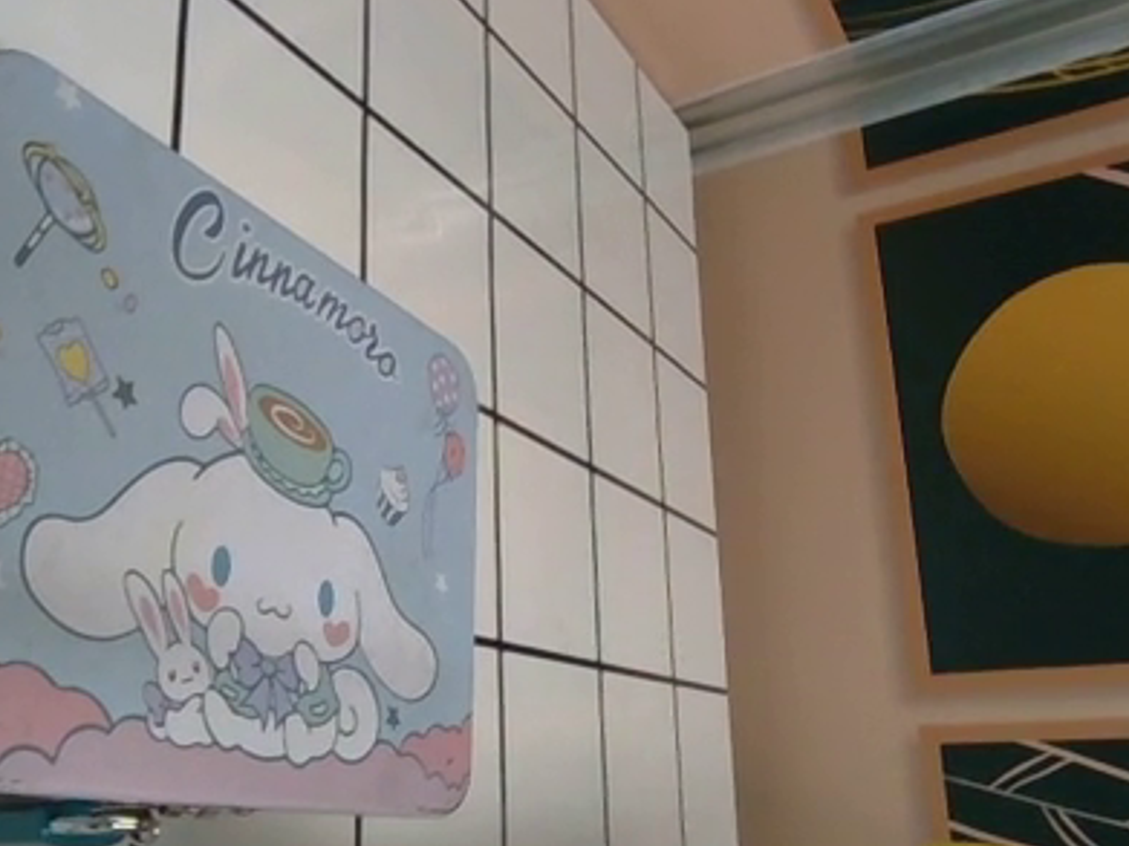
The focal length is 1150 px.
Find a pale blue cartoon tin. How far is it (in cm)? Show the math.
Position in the image: (85, 500)
Opposite edges: (53, 795), (116, 117)
Size in the image = √((116 − 53)² + (795 − 117)²) = 681 px
Actual size ≈ 12.7 cm
Depth = focal length × actual size ÷ size in the image = 1150 × 12.7 ÷ 681 = 21.4 cm
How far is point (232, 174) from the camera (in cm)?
37.2
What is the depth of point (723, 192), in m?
0.845
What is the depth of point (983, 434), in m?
0.716
